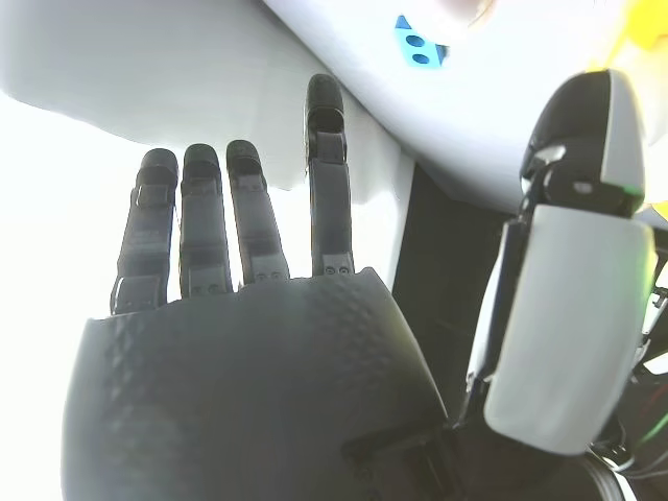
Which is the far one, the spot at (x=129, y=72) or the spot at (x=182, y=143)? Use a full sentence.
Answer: Of the pair the spot at (x=129, y=72) and the spot at (x=182, y=143), the one farther out is the spot at (x=182, y=143).
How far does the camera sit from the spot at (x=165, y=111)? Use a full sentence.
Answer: From the viewpoint of this photo, the spot at (x=165, y=111) is 23.9 centimeters away.
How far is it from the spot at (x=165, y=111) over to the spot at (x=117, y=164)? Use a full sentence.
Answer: The distance separating the spot at (x=165, y=111) and the spot at (x=117, y=164) is roughly 5.4 centimeters.
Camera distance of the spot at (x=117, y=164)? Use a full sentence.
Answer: From the lens, the spot at (x=117, y=164) is about 22.1 centimeters away.
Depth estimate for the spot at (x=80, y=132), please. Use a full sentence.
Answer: The picture puts the spot at (x=80, y=132) at a depth of 20.0 centimeters.
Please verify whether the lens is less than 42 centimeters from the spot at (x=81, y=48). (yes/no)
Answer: Yes
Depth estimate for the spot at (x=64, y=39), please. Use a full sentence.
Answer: In this image, the depth of the spot at (x=64, y=39) is roughly 18.2 centimeters.
